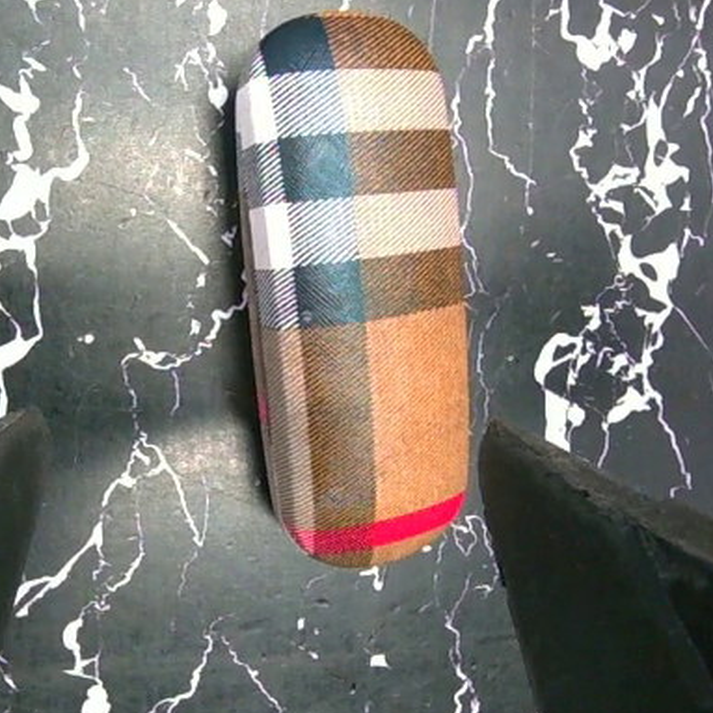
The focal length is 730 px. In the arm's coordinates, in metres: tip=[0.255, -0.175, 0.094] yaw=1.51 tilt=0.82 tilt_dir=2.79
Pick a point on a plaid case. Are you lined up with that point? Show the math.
Plaid case: at (349, 198)
Spot straight below the gripper: (186, 380)
Gap right in the image: about 0.035 m
Gap up in the image: about 0.052 m
Image right, in the arm's axes = (cos(yaw), sin(yaw)) = (cos(1.51), sin(1.51)) = (0.061, 0.998)
Image up, in the arm's axes = (-sin(yaw), cos(yaw)) = (-0.998, 0.061)
Move = gap right * image right + gap up * image up = 0.035 * (0.061, 0.998) + 0.052 * (-0.998, 0.061) = (-0.050, 0.038) m
Target = tip + move = (0.255, -0.175) + (-0.050, 0.038) = (0.205, -0.137) m
Length of the move = sqrt((-0.050)^2 + 0.038^2) = 0.063 m
Lined up (within 0.02 m)? 0.063 >= 0.02, so no
